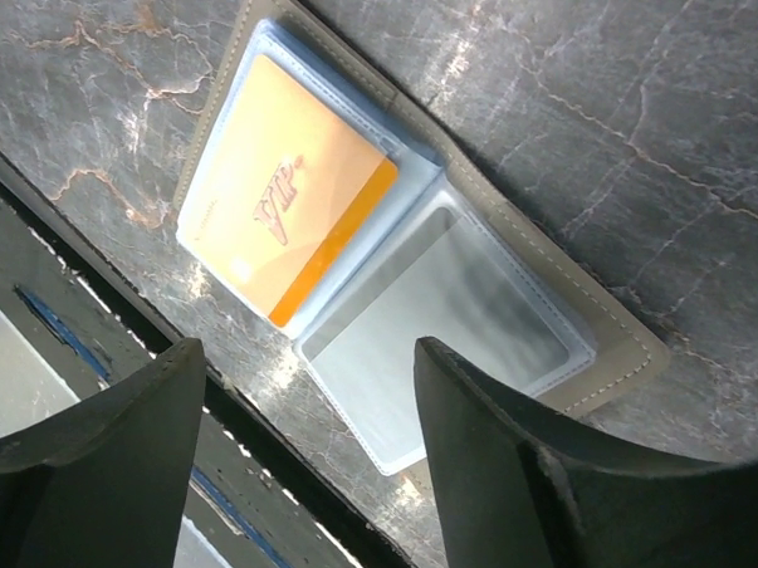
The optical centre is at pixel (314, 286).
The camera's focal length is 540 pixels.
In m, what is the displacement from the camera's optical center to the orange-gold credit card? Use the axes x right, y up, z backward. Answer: (-0.007, 0.032, -0.174)
